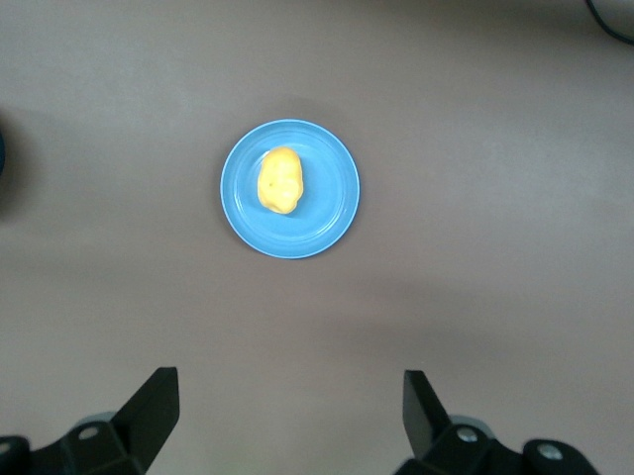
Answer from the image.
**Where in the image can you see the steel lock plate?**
no steel lock plate visible

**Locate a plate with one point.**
(332,224)

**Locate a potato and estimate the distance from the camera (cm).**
(280,180), 51.2 centimetres

